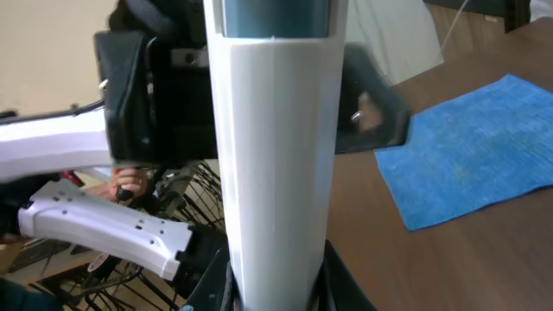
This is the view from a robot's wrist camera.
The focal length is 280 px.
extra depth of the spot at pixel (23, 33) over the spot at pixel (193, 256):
98.1 centimeters
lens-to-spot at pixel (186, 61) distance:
16.1 centimeters
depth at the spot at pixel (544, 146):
41.6 centimeters
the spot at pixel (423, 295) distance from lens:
34.8 centimeters
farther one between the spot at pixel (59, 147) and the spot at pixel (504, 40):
the spot at pixel (504, 40)
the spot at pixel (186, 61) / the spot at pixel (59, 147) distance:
21.2 centimeters
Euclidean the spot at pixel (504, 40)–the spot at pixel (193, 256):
84.7 centimeters
